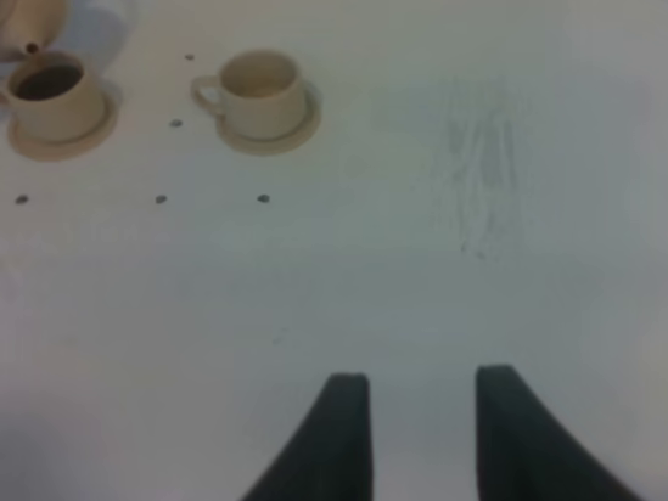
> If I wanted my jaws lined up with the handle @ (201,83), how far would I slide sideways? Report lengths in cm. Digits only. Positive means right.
-13.2
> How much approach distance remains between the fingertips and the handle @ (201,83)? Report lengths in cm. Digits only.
41.1
